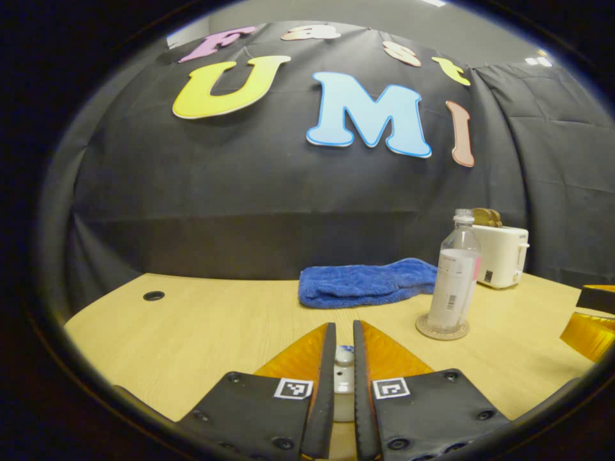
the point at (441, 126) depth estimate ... 20.0 inches
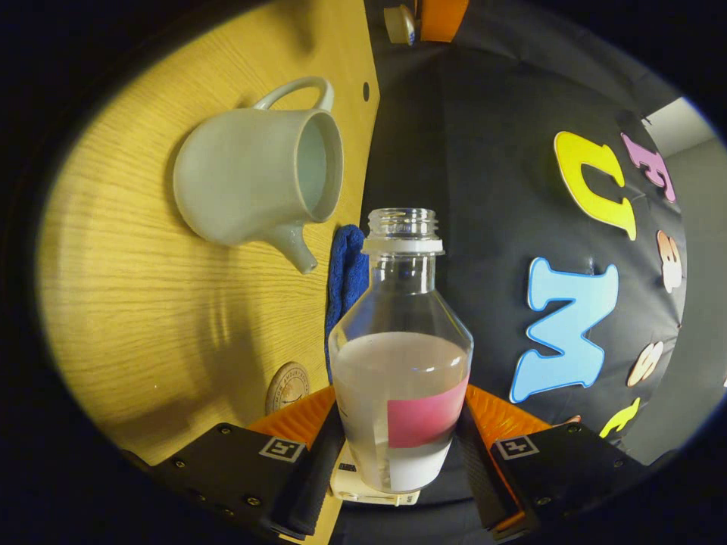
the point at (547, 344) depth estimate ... 14.4 inches
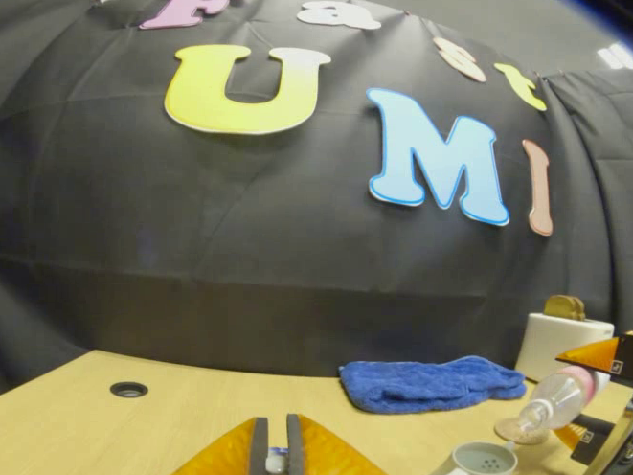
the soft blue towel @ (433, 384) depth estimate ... 17.7 inches
